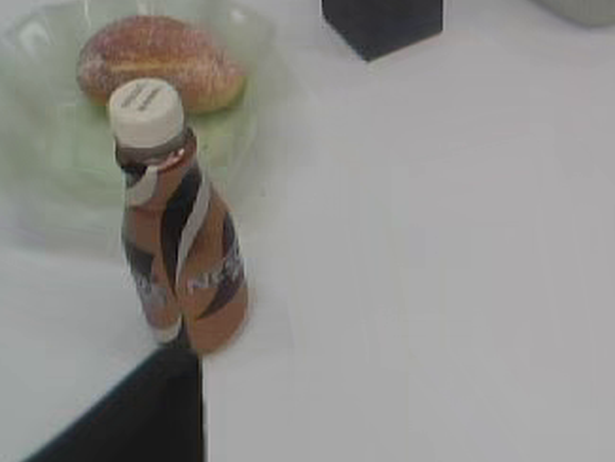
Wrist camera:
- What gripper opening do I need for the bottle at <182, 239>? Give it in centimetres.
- 5.1 centimetres
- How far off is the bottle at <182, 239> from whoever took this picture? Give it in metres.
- 0.460 metres
